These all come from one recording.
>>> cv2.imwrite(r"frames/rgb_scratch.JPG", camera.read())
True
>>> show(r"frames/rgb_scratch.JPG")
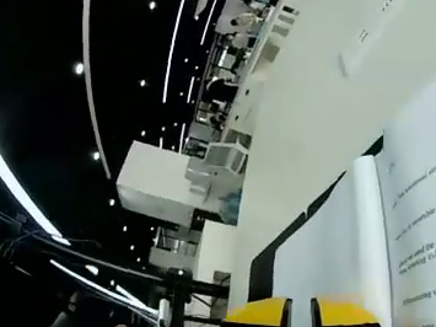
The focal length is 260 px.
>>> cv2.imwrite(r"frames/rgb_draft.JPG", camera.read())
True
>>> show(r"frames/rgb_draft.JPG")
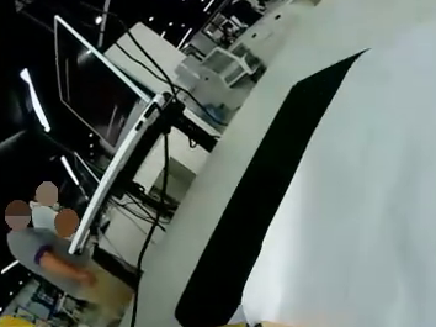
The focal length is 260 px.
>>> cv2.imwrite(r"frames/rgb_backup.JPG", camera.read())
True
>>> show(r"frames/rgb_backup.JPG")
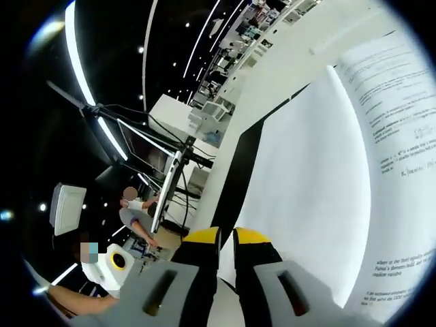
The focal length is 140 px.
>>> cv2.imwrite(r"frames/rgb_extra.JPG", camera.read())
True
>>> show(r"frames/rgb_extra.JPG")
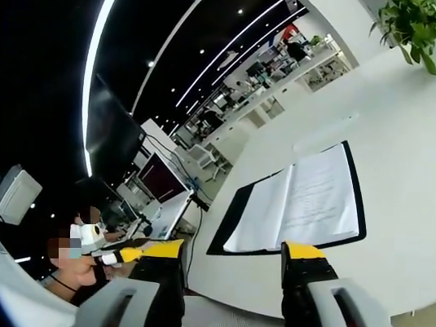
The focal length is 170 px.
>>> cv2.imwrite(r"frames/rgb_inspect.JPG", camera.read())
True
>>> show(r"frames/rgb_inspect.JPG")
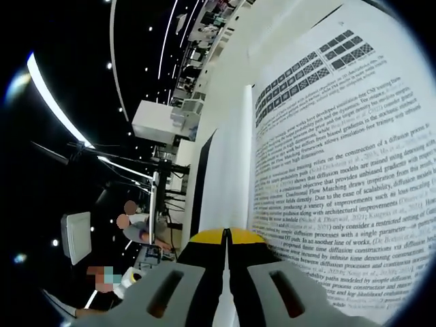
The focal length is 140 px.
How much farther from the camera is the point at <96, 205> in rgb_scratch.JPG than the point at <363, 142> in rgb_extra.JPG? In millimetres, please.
3879 millimetres

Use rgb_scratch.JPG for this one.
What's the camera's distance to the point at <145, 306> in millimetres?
~418 millimetres

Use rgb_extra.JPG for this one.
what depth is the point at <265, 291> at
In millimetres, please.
~264 millimetres

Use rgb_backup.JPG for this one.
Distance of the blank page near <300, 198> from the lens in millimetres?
~122 millimetres

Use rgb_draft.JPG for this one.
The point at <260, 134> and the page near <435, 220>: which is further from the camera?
the point at <260, 134>

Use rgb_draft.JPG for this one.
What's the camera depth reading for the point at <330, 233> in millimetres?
~126 millimetres

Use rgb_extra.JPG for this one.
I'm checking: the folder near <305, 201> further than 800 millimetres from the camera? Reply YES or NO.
NO

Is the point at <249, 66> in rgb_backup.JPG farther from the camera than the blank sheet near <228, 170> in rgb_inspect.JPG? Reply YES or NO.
YES

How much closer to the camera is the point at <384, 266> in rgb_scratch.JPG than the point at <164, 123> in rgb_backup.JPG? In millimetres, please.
3904 millimetres

